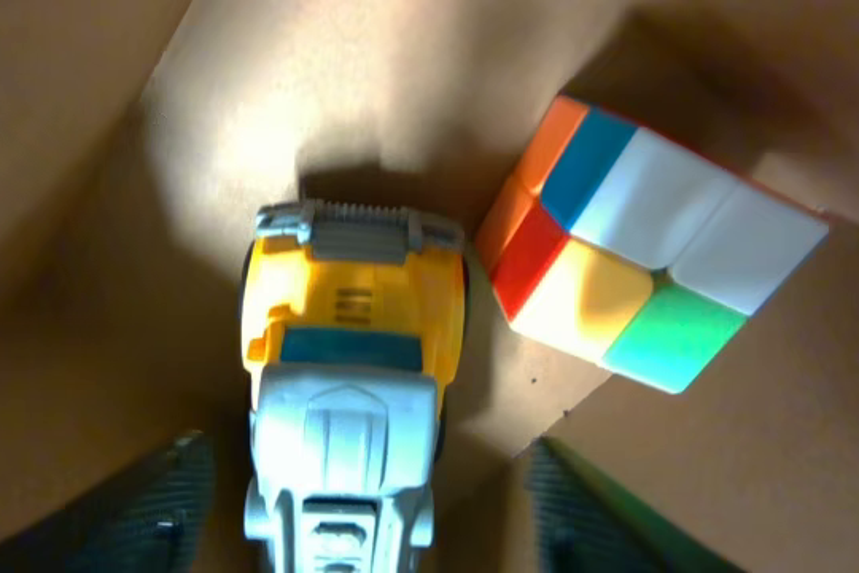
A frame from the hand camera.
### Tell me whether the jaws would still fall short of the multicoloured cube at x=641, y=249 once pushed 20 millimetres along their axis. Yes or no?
Yes.

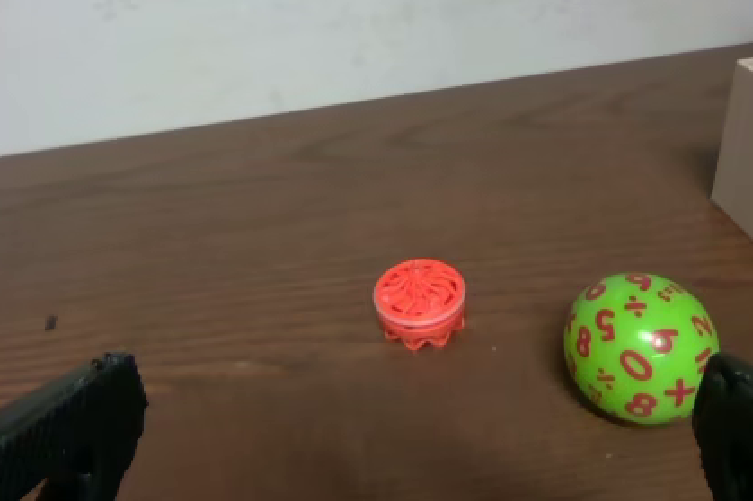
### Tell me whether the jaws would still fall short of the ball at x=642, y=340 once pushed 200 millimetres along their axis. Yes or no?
No.

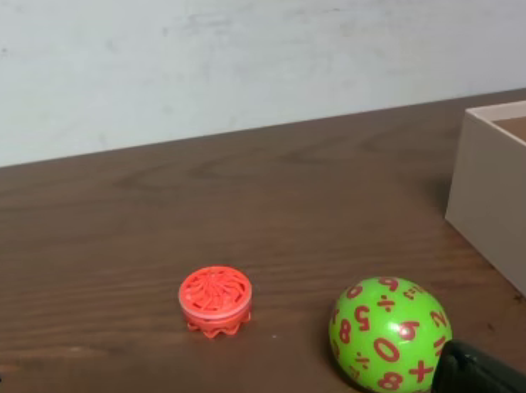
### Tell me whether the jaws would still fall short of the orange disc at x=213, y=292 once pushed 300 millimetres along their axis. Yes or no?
No.

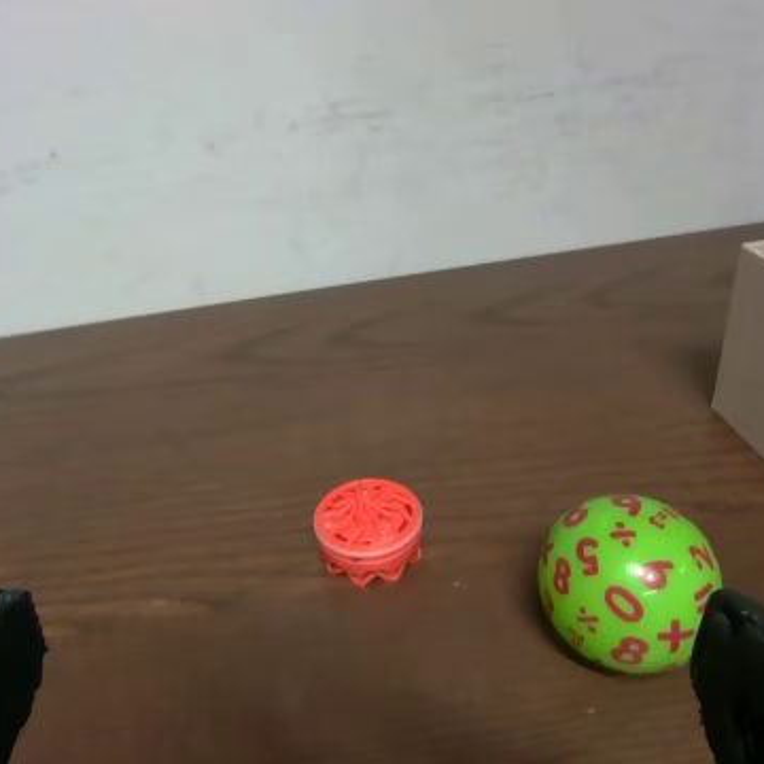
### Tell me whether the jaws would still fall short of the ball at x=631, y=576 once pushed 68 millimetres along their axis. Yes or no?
Yes.

